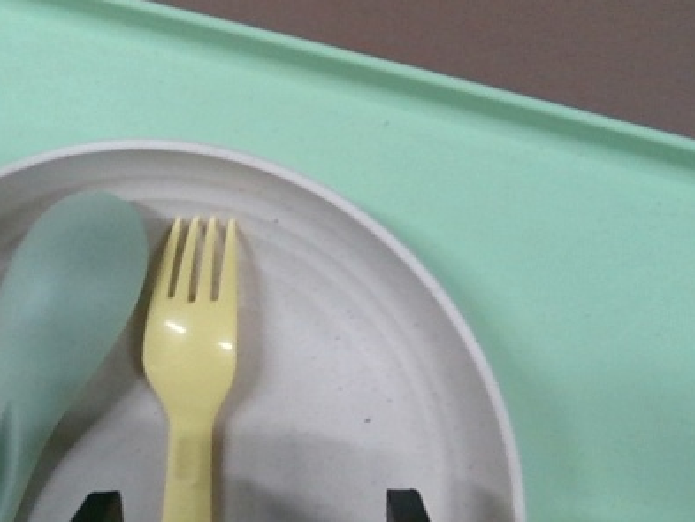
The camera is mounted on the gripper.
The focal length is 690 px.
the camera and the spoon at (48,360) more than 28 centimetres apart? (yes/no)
no
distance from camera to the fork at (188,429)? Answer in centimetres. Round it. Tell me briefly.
The depth is 19 centimetres.
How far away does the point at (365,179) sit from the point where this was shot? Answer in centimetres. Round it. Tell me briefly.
Roughly 20 centimetres.
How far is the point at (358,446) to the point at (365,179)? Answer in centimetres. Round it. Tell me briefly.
About 8 centimetres, straight-line.
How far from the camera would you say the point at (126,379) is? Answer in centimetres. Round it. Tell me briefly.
It's roughly 20 centimetres from the lens.
